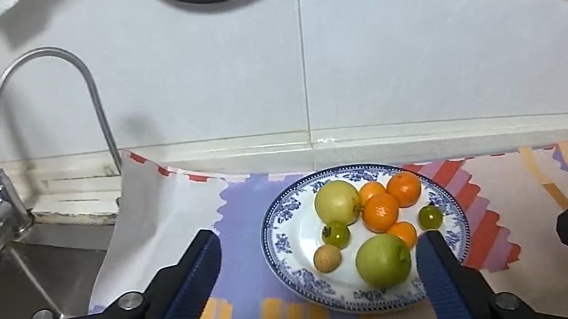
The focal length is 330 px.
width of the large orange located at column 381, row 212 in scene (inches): 1.6
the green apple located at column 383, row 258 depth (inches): 10.2
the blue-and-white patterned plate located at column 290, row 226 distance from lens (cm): 35.2
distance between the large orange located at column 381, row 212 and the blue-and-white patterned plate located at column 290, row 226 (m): 0.099
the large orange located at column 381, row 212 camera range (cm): 32.4
